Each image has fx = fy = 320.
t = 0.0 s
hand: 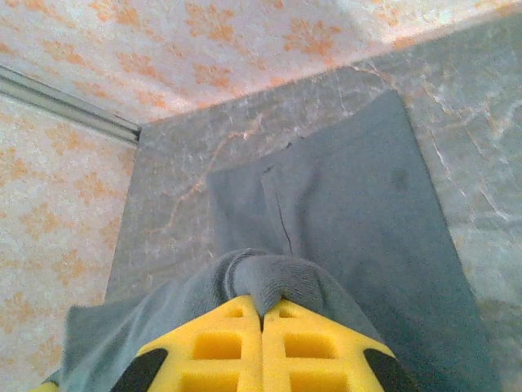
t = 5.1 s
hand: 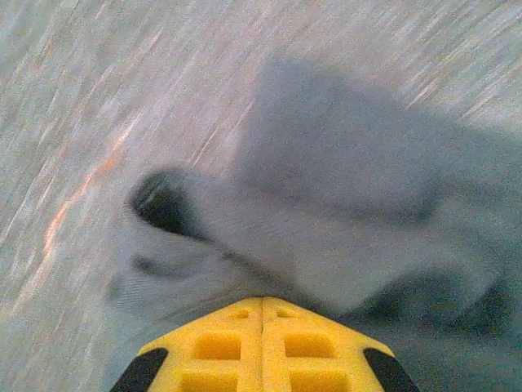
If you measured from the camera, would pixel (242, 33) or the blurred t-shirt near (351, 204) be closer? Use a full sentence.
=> Comparing how far pixel (242, 33) and the blurred t-shirt near (351, 204) are from the camera, the nearer is the blurred t-shirt near (351, 204).
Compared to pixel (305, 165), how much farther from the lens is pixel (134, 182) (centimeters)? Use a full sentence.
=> The depth of pixel (134, 182) exceeds that of pixel (305, 165) by 2.9 centimetres.
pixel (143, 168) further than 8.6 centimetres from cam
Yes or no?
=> yes
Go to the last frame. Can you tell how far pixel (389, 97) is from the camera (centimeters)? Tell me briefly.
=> From the lens, pixel (389, 97) is about 12.5 centimetres away.
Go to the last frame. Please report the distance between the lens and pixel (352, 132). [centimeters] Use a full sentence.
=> The estimated depth of pixel (352, 132) from the camera is 12.9 centimetres.
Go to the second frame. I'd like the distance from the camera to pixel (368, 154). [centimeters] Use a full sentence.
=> From where the picture was taken, pixel (368, 154) is about 12.7 centimetres away.
